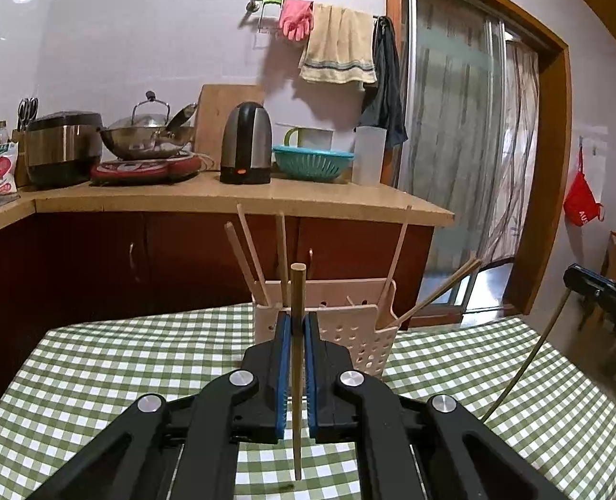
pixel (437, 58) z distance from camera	131 centimeters
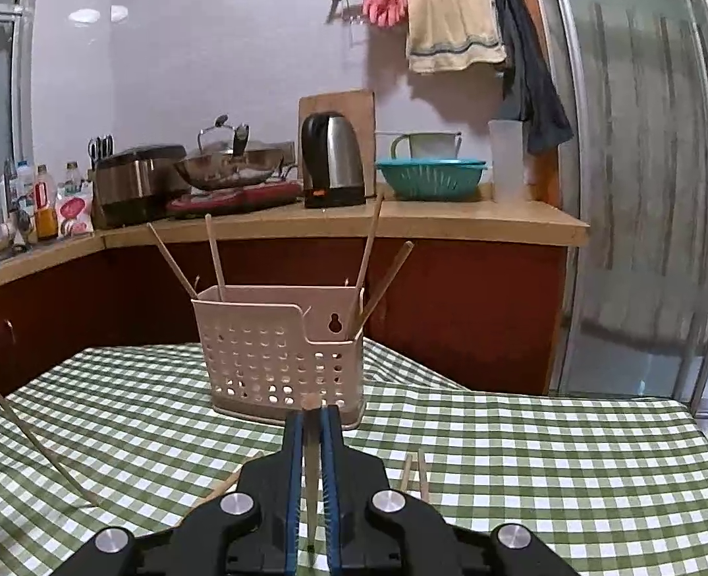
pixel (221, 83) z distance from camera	131 centimeters
